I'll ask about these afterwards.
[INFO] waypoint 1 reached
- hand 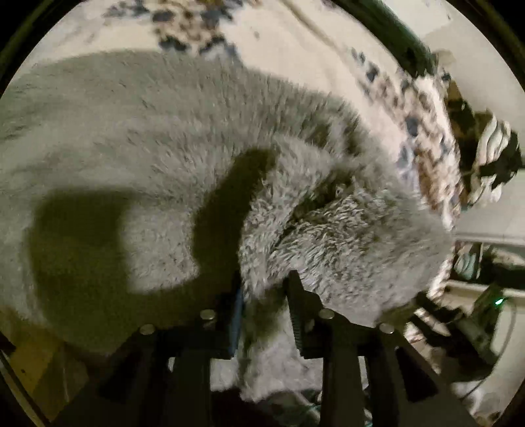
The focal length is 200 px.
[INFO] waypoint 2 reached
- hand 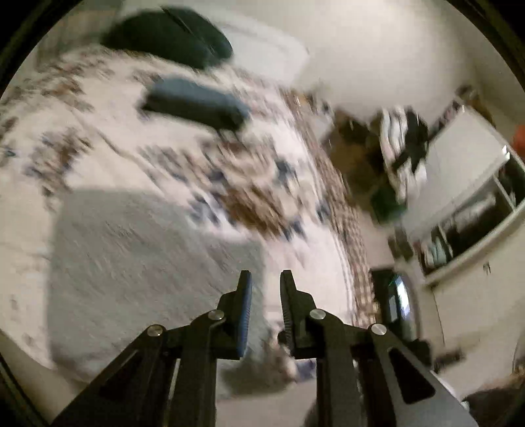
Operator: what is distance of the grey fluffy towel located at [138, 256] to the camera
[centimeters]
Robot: 25.9
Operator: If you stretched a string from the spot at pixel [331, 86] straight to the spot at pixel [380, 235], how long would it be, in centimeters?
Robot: 151.6
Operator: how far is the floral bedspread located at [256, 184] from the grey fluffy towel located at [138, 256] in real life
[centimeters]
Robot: 30.6
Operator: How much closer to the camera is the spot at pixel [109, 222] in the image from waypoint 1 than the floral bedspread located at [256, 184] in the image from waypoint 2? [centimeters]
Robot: 36.3
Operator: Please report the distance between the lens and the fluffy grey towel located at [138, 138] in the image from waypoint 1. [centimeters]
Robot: 10.9
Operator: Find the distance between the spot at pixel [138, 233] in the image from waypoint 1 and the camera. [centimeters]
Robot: 11.3
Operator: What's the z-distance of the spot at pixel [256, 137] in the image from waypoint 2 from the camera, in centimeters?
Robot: 60.6
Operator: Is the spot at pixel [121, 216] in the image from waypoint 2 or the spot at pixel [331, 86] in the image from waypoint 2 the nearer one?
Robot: spot at pixel [121, 216] in the image from waypoint 2
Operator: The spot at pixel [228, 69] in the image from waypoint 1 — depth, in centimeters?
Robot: 12.5
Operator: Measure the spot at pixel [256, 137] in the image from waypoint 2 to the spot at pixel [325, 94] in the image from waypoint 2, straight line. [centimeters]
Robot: 144.2
